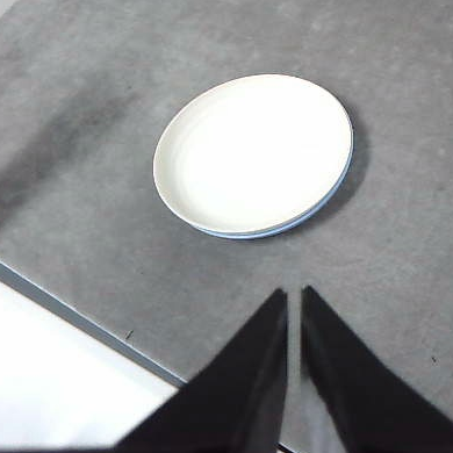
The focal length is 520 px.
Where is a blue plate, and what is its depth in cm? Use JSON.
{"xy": [311, 207], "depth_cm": 47.6}
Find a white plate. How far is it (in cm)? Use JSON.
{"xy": [252, 152], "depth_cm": 54.8}
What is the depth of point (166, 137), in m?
0.568
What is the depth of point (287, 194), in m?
0.506
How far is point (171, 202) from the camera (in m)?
0.521
